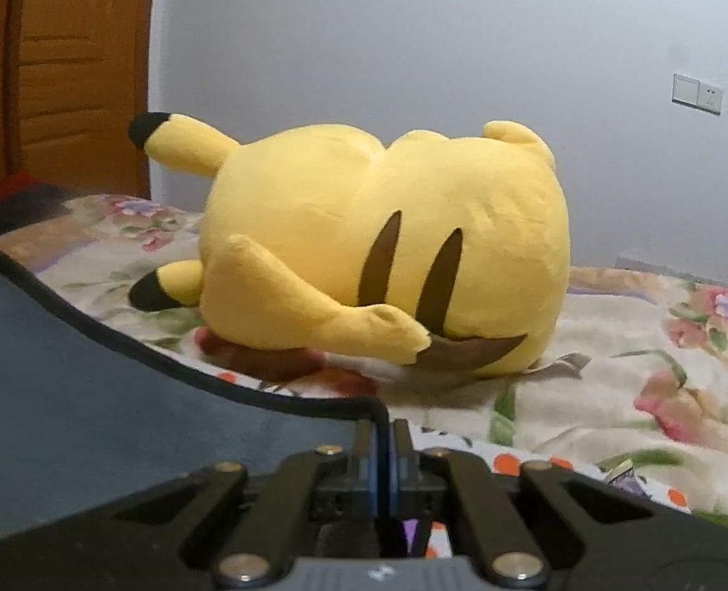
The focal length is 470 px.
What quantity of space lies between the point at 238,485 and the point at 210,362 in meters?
0.373

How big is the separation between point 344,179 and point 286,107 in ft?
4.102

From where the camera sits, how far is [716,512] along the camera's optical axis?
0.828 ft

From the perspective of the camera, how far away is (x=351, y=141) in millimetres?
447

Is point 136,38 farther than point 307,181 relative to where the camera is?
Yes

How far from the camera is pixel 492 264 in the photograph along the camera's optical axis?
0.364 metres

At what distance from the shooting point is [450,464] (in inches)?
3.54

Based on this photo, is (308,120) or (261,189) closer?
(261,189)

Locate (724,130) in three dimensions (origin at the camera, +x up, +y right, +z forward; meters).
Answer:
(0.525, 1.083, 1.038)

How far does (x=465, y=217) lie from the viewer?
0.373m

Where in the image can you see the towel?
[67,406]

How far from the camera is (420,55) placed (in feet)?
4.292

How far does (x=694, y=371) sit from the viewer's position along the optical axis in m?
0.442

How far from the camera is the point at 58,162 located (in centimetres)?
132.5

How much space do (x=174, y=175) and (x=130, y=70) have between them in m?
0.490

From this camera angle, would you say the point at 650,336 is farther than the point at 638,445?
Yes

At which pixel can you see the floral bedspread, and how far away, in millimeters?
(665, 387), 415 millimeters

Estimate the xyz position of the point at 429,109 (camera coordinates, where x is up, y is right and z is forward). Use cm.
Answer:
(58.3, 19.8, 136.5)

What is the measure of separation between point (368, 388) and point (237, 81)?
149.7 cm
